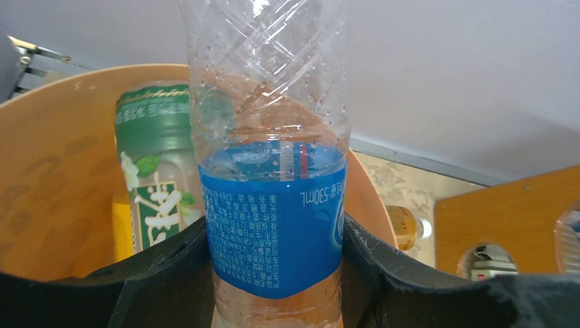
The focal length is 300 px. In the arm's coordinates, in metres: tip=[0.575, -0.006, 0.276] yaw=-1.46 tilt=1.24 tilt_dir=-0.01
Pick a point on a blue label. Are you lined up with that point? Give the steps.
Blue label: at (274, 219)
Where the gripper would land if it went straight down: (279, 214)
Error right in the image ~ -0.018 m
Error up in the image ~ -0.014 m
Image right, in the arm's axes = (cos(yaw), sin(yaw)) = (cos(-1.46), sin(-1.46)) = (0.111, -0.994)
Image up, in the arm's axes = (-sin(yaw), cos(yaw)) = (0.994, 0.111)
Move = error right * image right + error up * image up = -0.018 * (0.111, -0.994) + (-0.014) * (0.994, 0.111) = (-0.016, 0.016) m
Goal = tip + move = (0.575, -0.006) + (-0.016, 0.016) = (0.559, 0.010) m
Distance to move = sqrt((-0.016)**2 + 0.016**2) = 0.023 m
Lined up (within 0.02 m)? 0.023 >= 0.02, so no
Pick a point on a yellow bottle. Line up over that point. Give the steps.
Yellow bottle: at (414, 229)
Where the gripper would land if it went straight down: (279, 214)
Error right in the image ~ 0.249 m
Error up in the image ~ 0.037 m (measured in the arm's xy plane; from this camera angle, the point appears below the landing spot)
Image right, in the arm's axes = (cos(yaw), sin(yaw)) = (cos(-1.46), sin(-1.46)) = (0.111, -0.994)
Image up, in the arm's axes = (-sin(yaw), cos(yaw)) = (0.994, 0.111)
Move = error right * image right + error up * image up = 0.249 * (0.111, -0.994) + 0.037 * (0.994, 0.111) = (0.064, -0.243) m
Goal = tip + move = (0.575, -0.006) + (0.064, -0.243) = (0.639, -0.249) m
Distance to move = sqrt(0.064**2 + (-0.243)**2) = 0.251 m
Lined up before moving (within 0.02 m)? 0.251 >= 0.02, so no
